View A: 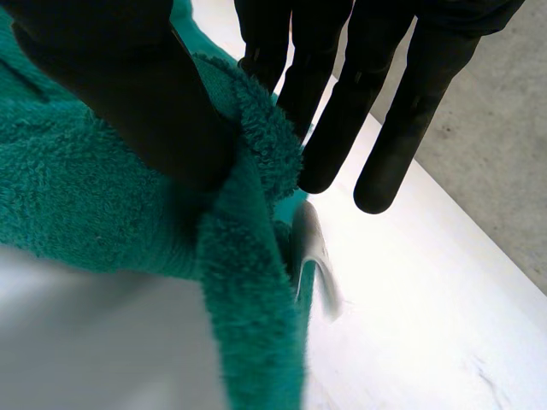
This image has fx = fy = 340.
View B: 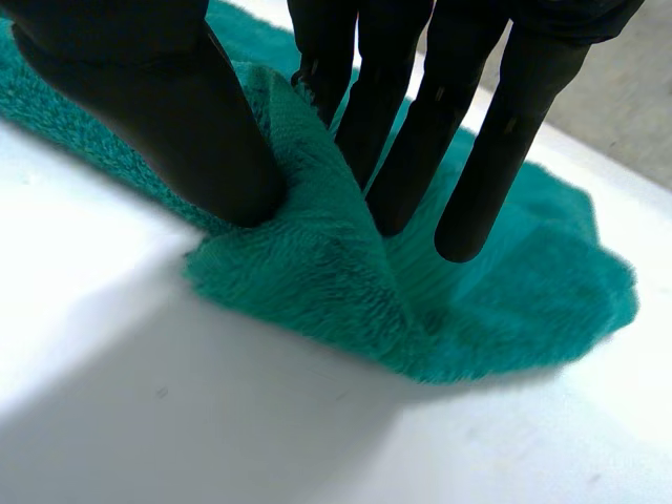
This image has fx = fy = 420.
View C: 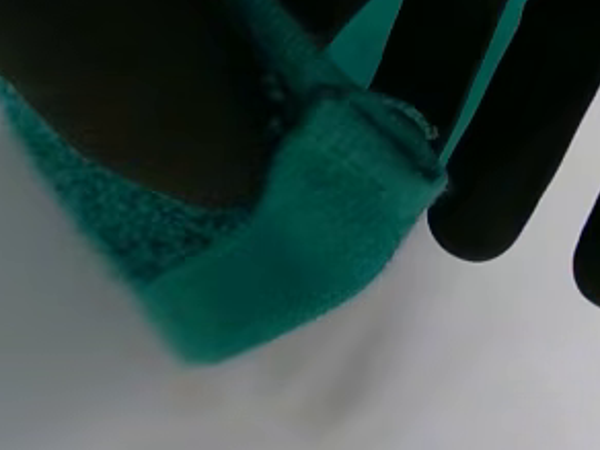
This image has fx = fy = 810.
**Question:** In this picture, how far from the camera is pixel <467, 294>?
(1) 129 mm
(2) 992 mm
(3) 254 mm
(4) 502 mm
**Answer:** 3

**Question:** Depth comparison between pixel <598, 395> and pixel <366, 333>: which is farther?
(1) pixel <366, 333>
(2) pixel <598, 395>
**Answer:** 2

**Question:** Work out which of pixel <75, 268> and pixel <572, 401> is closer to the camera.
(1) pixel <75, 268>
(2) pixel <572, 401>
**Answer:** 1

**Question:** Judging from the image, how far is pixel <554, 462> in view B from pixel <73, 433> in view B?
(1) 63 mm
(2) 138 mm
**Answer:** 2

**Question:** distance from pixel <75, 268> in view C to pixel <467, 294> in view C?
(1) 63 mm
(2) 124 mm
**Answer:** 2

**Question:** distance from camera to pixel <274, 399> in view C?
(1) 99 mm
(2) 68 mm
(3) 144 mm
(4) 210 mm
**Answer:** 4

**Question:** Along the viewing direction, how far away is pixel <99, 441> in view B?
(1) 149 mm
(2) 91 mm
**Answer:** 2

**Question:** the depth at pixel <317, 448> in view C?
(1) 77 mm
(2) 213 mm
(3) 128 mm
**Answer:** 2

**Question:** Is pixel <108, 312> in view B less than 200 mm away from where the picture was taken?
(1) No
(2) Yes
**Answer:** 2

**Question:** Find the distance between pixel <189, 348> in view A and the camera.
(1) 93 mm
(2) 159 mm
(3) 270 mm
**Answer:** 2

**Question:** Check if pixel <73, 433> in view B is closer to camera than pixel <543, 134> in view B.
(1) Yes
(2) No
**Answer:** 1

